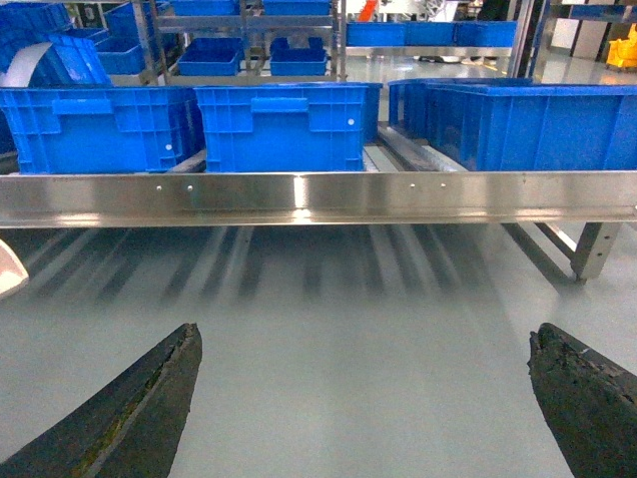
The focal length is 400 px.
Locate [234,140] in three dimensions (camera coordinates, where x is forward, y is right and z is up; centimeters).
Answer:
(77.2, -16.0, 18.7)

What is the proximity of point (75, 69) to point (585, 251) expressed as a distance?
1.623 metres

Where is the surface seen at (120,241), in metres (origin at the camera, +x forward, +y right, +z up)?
(1.300, -0.638, -0.007)

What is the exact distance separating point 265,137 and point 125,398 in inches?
28.92

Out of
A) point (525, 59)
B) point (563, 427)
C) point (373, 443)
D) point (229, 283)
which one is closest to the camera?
point (563, 427)

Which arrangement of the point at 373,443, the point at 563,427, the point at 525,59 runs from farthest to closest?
the point at 525,59 > the point at 373,443 > the point at 563,427

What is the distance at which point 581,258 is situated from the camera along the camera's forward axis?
40.10 inches

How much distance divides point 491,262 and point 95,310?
1.058 meters

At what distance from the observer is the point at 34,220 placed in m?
0.766

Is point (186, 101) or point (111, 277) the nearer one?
point (186, 101)

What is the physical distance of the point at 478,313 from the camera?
95.5 centimetres

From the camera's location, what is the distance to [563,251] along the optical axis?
1.095 meters

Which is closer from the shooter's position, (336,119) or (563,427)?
(563,427)

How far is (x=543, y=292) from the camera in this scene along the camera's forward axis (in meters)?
1.015

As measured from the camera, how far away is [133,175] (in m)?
0.731

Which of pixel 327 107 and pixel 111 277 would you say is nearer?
pixel 327 107

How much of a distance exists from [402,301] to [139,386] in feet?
3.156

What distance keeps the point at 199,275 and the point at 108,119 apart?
472 millimetres

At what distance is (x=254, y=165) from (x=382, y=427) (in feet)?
1.775

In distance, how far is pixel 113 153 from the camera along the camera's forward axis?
0.815m

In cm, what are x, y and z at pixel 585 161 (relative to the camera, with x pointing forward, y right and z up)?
(76.7, 51.5, 14.9)

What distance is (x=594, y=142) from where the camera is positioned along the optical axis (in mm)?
753

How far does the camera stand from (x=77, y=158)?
812 millimetres
